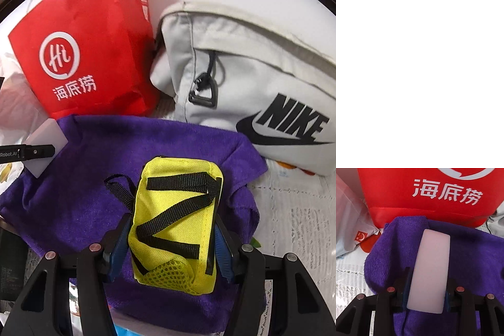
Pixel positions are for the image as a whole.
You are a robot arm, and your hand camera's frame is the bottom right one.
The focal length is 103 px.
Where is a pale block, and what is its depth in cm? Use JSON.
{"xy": [429, 271], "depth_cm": 9.0}
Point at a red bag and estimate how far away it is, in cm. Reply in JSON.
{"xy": [426, 169], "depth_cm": 8.7}
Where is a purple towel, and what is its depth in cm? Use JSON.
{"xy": [476, 255], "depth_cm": 18.8}
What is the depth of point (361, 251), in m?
0.150
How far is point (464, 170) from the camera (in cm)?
8.7
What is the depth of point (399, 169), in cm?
8.4
